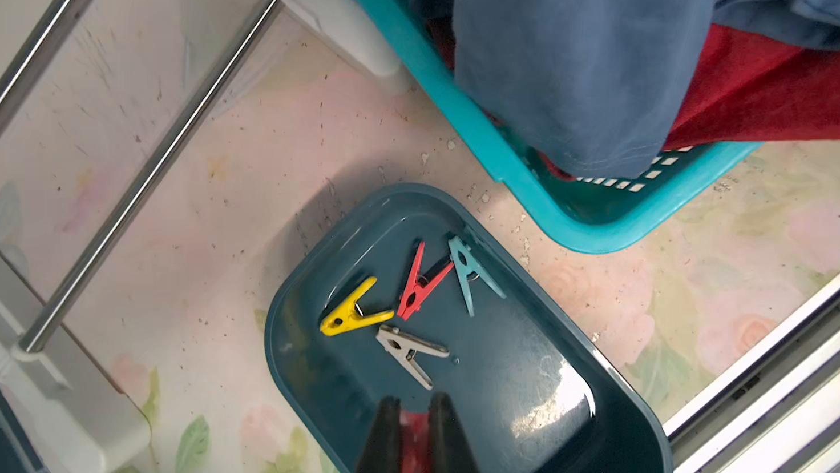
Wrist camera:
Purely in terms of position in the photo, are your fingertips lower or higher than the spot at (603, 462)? In the photo, the fingertips appear higher than the spot at (603, 462).
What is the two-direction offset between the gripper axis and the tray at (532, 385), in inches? Move 3.4 inches to the right and 6.4 inches down.
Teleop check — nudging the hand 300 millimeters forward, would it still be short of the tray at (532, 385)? nope
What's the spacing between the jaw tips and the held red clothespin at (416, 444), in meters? I estimate 0.013 meters.
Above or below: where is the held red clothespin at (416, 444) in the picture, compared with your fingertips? In the picture, the held red clothespin at (416, 444) is below the fingertips.
